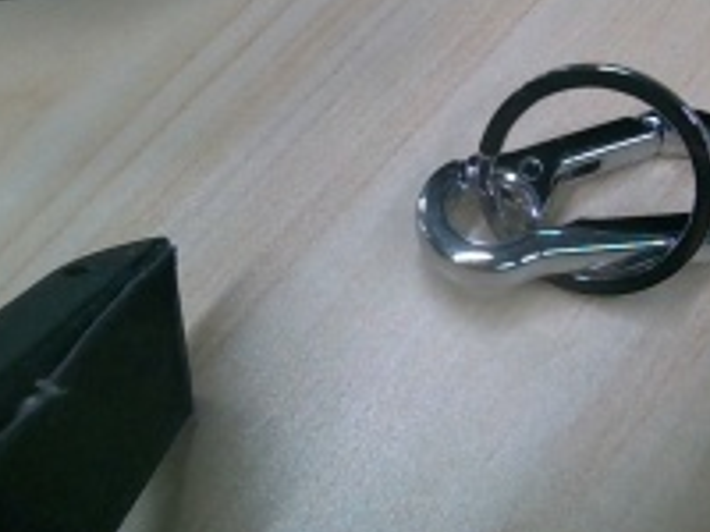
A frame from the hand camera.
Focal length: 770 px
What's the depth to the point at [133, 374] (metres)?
0.08
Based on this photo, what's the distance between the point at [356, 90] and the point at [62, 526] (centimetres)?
7
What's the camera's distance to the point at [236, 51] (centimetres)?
12
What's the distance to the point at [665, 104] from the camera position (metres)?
0.09
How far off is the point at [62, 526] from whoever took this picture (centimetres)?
7
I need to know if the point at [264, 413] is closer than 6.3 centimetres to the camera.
No.
